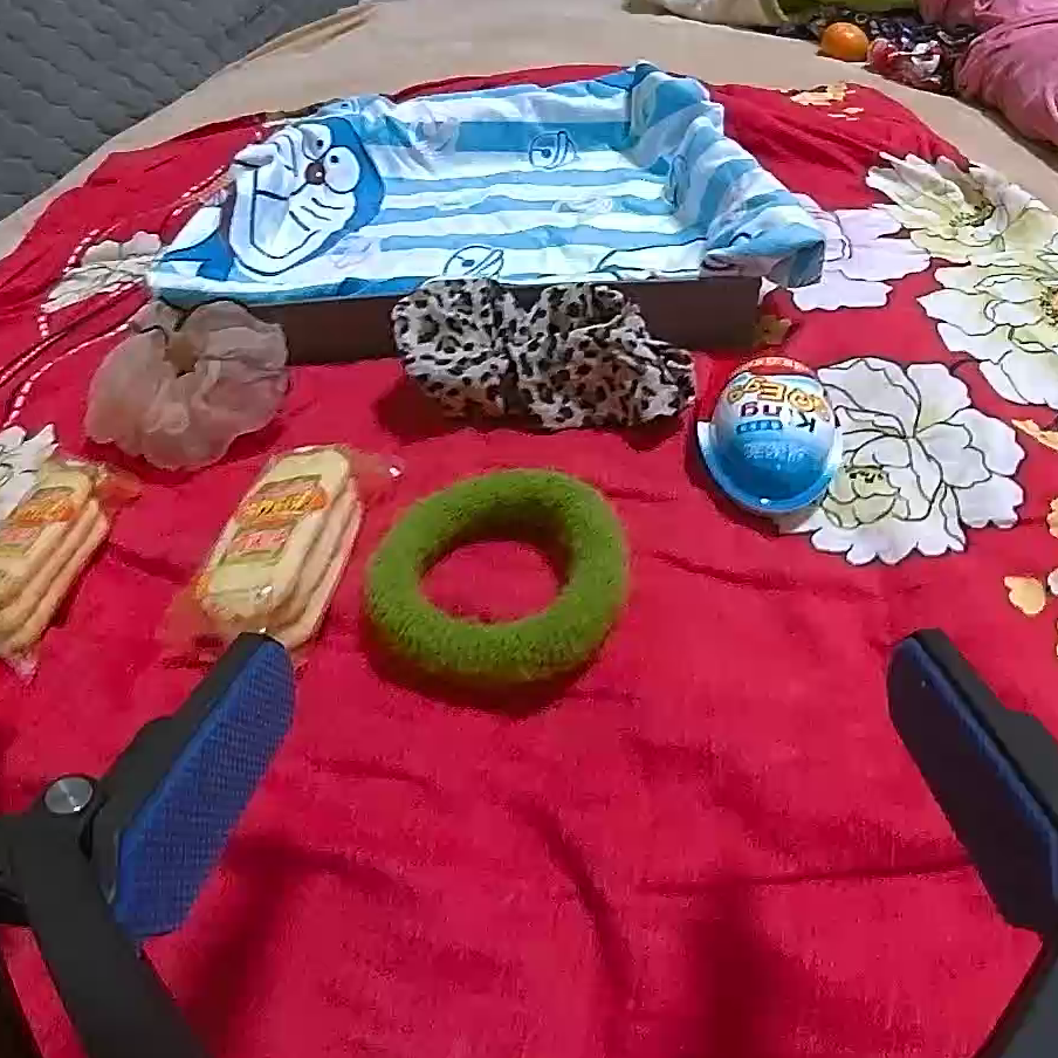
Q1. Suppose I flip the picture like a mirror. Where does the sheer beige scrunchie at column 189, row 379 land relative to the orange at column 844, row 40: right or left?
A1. right

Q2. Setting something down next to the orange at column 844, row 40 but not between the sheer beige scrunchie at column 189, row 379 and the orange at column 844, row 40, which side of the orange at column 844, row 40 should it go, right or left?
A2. right

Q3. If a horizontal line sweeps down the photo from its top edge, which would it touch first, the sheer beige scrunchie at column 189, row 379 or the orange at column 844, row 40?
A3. the orange

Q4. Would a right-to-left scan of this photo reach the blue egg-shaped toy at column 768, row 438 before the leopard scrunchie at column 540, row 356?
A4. yes

